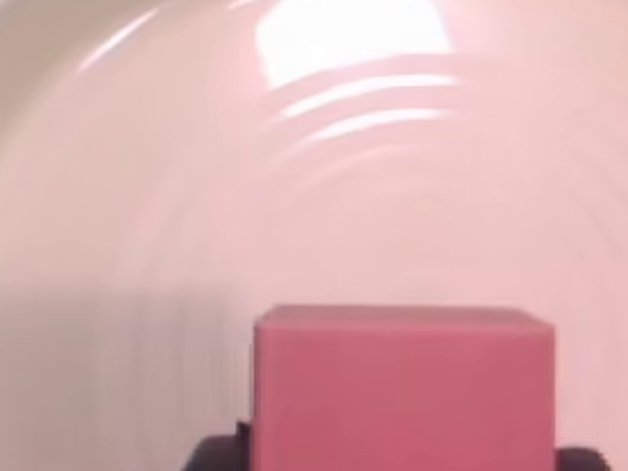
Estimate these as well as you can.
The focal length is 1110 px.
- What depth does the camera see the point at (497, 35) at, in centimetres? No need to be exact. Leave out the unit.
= 21
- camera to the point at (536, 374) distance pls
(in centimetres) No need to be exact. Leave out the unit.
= 10
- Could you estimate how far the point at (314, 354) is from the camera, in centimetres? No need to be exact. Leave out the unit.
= 10
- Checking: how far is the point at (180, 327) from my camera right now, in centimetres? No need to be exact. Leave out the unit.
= 19
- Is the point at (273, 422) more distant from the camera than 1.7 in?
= Yes
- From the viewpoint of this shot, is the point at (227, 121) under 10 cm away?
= No
